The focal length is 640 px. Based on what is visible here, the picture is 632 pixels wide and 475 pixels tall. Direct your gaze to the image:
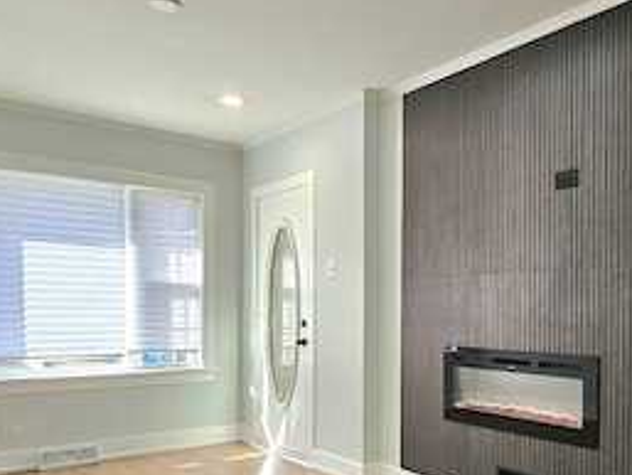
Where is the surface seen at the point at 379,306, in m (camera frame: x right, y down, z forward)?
(0.45, 0.47, 4.20)

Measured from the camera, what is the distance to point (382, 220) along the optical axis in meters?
4.27

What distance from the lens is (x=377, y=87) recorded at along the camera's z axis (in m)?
4.21

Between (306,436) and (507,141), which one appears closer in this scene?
(507,141)

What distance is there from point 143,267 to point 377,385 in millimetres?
2226

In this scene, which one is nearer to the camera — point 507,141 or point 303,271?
point 507,141

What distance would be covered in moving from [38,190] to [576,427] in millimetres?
3978

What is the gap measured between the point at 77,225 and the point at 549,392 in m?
3.63

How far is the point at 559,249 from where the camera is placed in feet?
9.82

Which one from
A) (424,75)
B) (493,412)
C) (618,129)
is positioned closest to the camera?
(618,129)

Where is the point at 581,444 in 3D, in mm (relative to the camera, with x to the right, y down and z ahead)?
(1245, 963, 2743)

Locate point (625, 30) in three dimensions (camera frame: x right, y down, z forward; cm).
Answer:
(138, -90, 279)

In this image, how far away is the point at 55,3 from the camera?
3.36 meters

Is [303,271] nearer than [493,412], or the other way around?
[493,412]

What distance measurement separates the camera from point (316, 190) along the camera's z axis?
4.81 metres

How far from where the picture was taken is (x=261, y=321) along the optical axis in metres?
5.38

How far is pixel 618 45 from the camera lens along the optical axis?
282 cm

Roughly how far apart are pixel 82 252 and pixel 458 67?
3.05 metres

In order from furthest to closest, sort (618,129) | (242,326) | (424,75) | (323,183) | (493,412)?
(242,326)
(323,183)
(424,75)
(493,412)
(618,129)

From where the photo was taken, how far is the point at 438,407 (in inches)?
143

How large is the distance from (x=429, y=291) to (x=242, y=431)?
101 inches

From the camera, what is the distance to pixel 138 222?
211 inches

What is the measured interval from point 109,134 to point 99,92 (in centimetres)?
72
